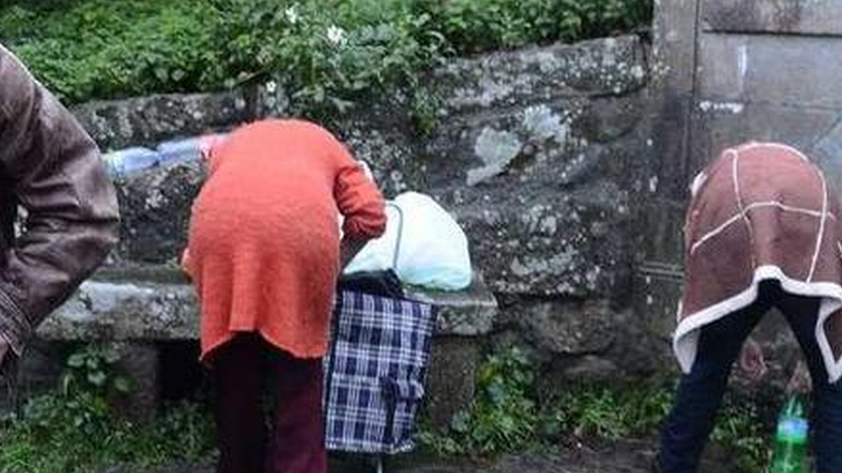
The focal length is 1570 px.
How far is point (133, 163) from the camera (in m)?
6.809
